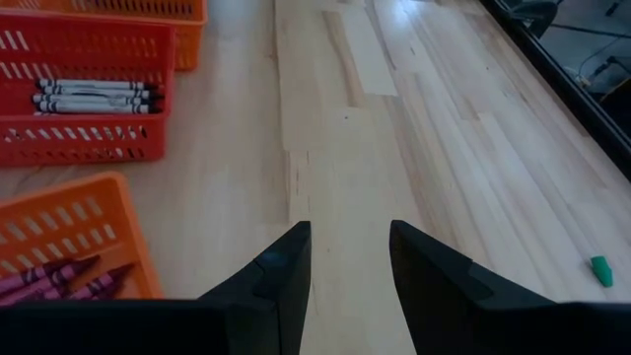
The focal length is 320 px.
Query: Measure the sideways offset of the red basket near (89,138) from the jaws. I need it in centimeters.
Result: It's 16.7 centimeters left.
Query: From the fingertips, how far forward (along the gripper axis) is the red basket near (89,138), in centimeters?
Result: The red basket near (89,138) is 11.7 centimeters ahead.
